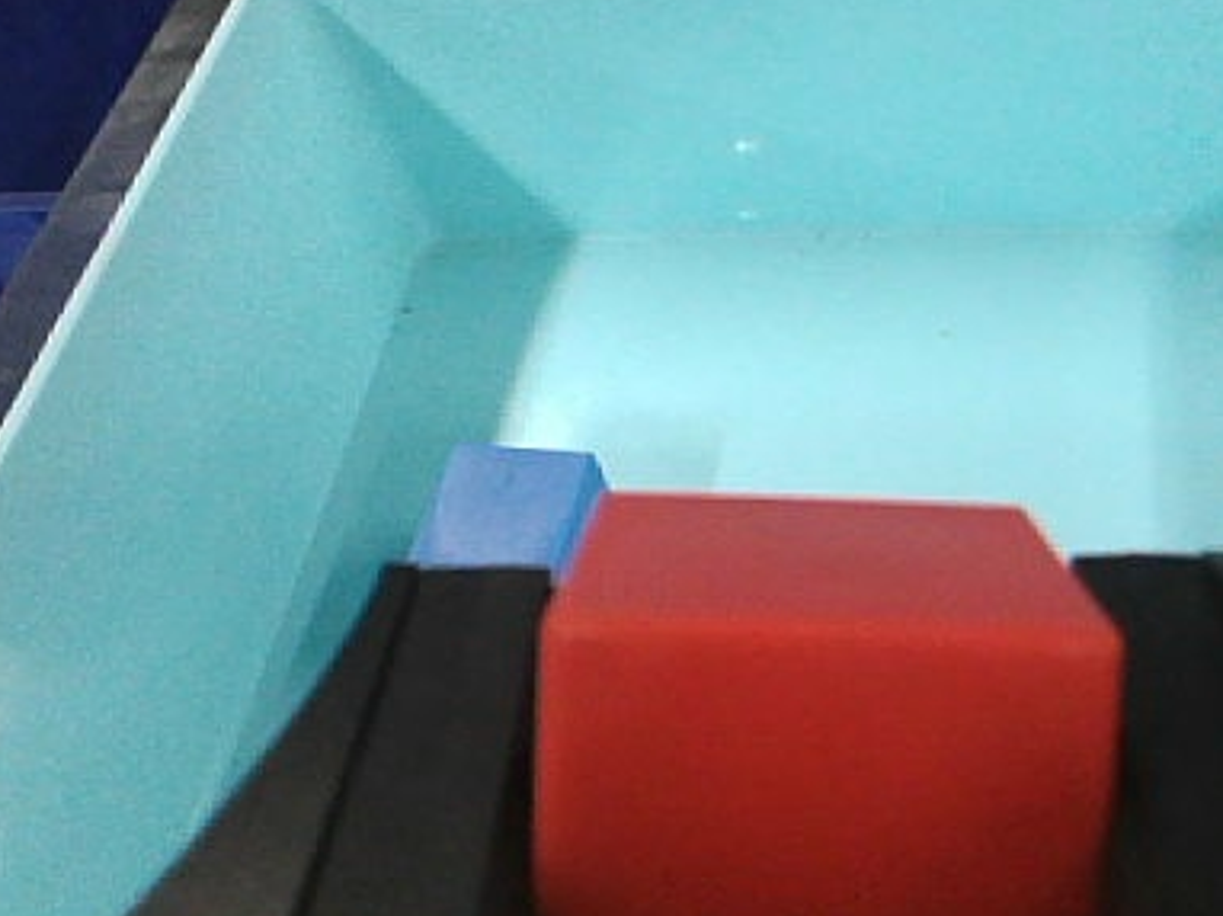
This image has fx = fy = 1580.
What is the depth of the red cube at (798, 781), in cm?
8.8
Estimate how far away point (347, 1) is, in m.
0.386
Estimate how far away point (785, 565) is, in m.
0.096
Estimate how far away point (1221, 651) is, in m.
0.094
